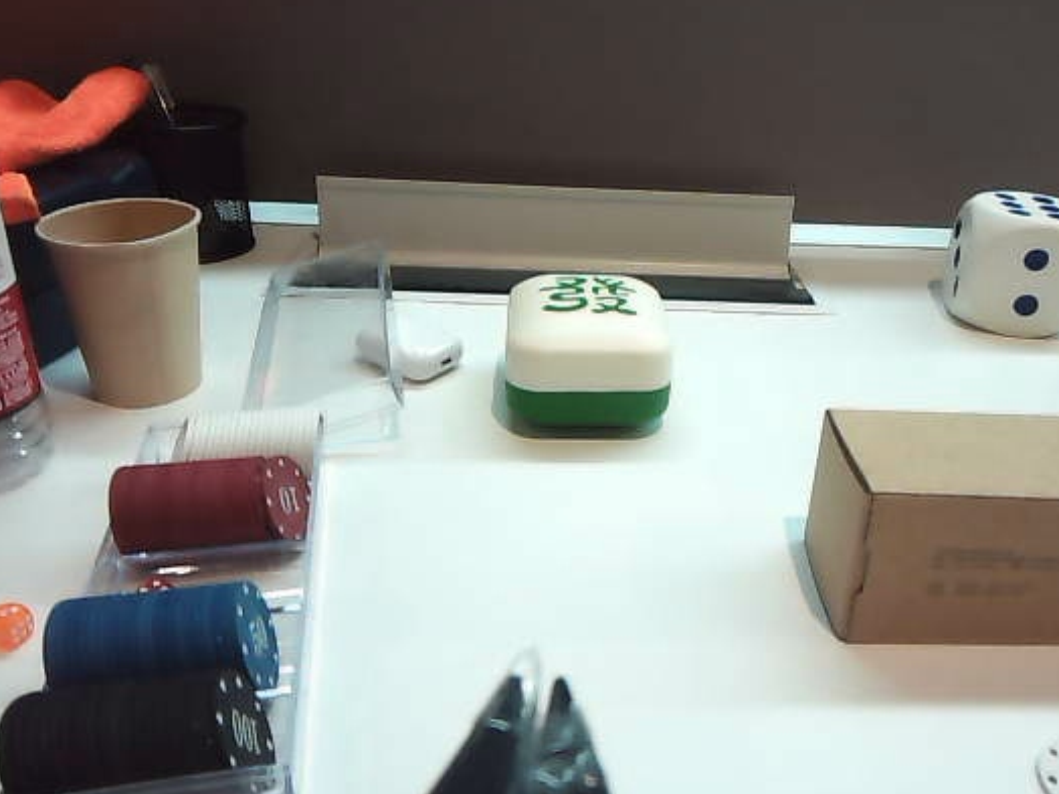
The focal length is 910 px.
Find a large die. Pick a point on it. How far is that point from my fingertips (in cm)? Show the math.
Where the fingertips would meet: pixel (531, 715), depth ≈ 9.5 cm
Large die: pixel (1023, 249), depth ≈ 60.2 cm
Ahead = object depth − fingertip depth = 60.2 − 9.5 = 50.7 cm
Right of the fingertips ≈ 27.2 cm
Down from the fingertips ≈ -10.2 cm
Straight-line distance = √(ahead² + right² + down²) = √(50.7² + 27.2² + (-10.2)²) = 58.4 cm
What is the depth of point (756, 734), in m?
0.308
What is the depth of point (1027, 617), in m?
0.348
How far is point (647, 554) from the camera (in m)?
0.392
